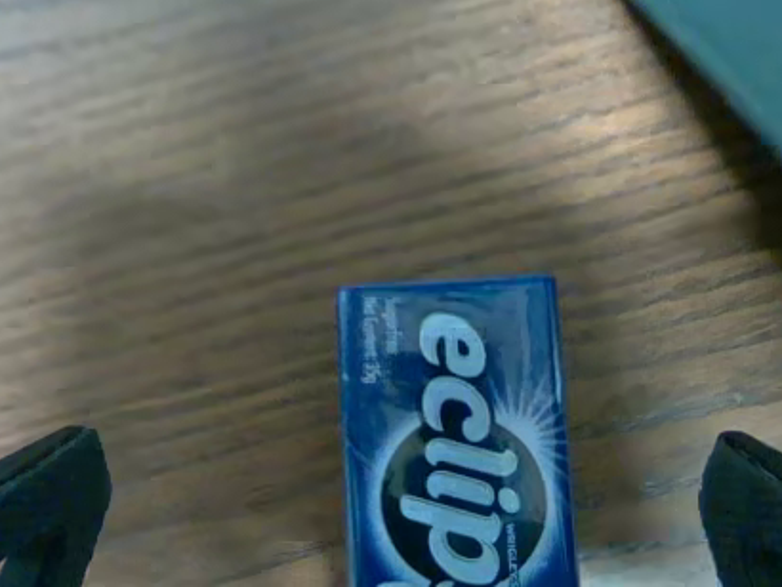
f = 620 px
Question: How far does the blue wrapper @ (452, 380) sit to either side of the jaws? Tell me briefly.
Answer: 1.0 centimetres to the right, approximately.

